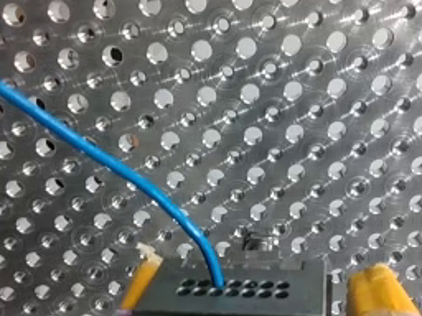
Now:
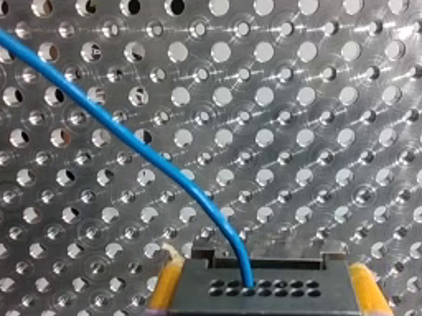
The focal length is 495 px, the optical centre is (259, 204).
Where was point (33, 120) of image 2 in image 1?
[17, 131]
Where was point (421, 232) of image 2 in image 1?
[418, 221]
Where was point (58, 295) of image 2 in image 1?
[58, 301]
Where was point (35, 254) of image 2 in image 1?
[32, 263]
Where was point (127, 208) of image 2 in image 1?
[119, 213]
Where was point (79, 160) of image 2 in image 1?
[67, 168]
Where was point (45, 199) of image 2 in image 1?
[36, 209]
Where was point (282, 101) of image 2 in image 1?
[269, 97]
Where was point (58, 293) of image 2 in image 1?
[58, 299]
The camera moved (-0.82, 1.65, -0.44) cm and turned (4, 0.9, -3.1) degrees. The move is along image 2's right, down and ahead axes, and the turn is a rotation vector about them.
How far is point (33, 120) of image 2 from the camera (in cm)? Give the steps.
Same point in image 1: (17, 131)
Lens distortion: small
Corrected for the turn = (17, 131) rotated by (-4, -0.9, 3.1) degrees = (13, 152)
Parallax in y = 152 - 120 = 32 px
Pixels from centre = 152 - 204 = -52 px
Depth = (focal length × move down - pixels from centre × move ahead) / parallax = (495 × 1.65 - (-52) × (-0.44)) / 32 = (816.75 - 22.88) / 32 = 793.87 / 32 = 24.8 cm
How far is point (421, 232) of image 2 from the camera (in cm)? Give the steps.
Same point in image 1: (418, 221)
Lens distortion: small
Corrected for the turn = (418, 221) rotated by (-4, -0.9, 3.1) degrees = (408, 264)
Parallax in y = 264 - 232 = 32 px
Pixels from centre = 264 - 204 = 60 px
Depth = (focal length × move down - pixels from centre × move ahead) / parallax = (495 × 1.65 - 60 × (-0.44)) / 32 = (816.75 - (-26.4)) / 32 = 843.15 / 32 = 26.3 cm
